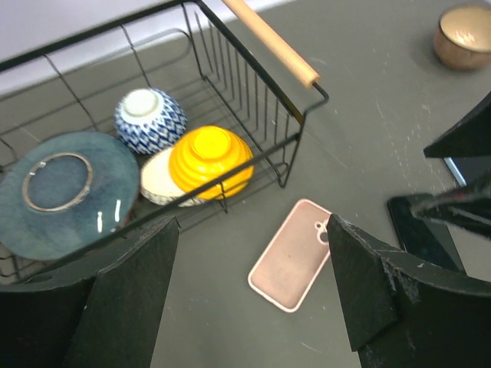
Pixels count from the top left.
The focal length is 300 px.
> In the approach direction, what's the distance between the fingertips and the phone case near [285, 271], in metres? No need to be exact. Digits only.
0.09
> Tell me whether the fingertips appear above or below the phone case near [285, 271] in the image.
above
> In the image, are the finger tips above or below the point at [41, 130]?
below
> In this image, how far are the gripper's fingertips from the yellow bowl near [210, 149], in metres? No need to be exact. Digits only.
0.27
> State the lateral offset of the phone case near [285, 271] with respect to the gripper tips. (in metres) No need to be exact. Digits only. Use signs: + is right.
0.05
